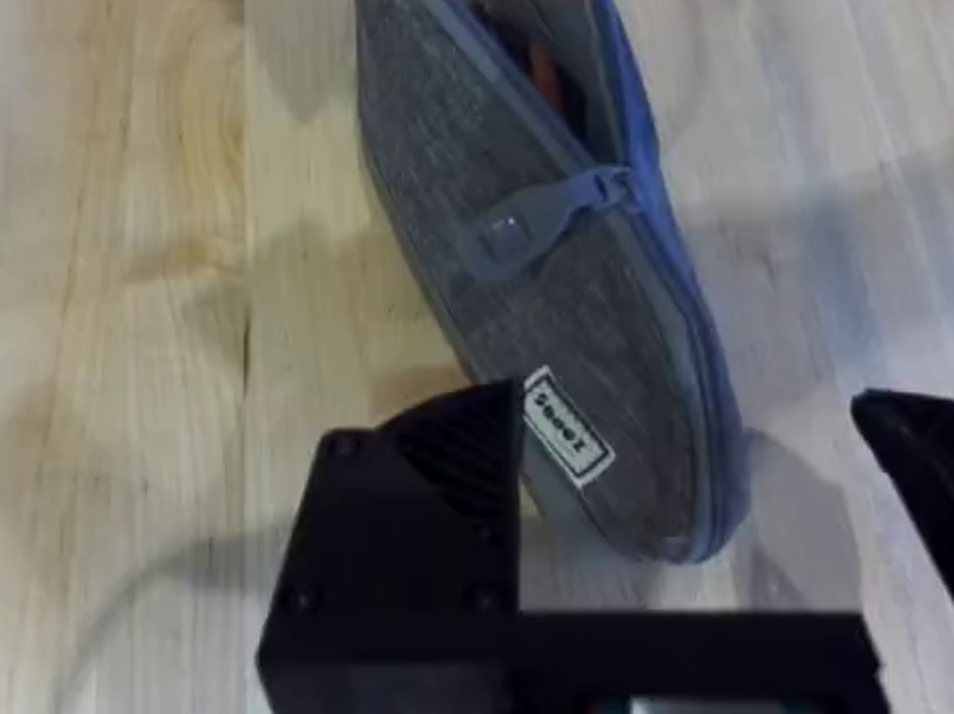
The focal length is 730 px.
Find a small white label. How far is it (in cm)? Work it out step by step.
Pixel: (576, 445)
Edge pixels: (526, 381), (599, 475)
Size in pixels = √((599 - 526)² + (475 - 381)²) = 119 px
Physical size ≈ 3.9 cm
Depth = focal length × physical size / size in pixels = 730 × 3.9 / 119 = 23.9 cm
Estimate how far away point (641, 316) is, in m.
0.200
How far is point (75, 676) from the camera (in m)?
0.236
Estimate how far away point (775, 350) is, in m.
0.294
